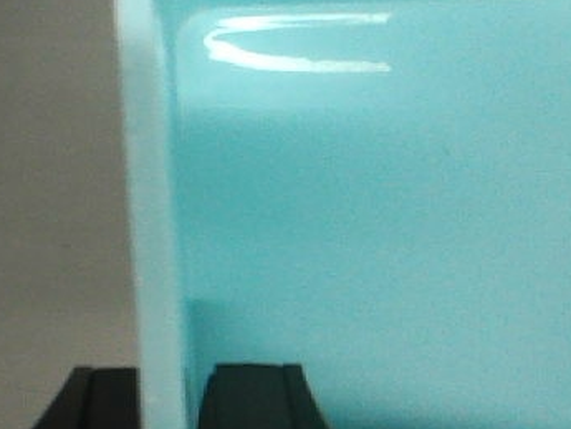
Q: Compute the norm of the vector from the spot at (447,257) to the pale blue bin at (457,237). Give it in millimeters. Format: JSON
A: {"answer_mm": 6}
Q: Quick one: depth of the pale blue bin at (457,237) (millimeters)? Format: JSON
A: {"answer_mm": 200}
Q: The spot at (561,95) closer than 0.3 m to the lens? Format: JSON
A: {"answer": true}
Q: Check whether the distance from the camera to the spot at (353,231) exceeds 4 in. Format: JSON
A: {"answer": true}
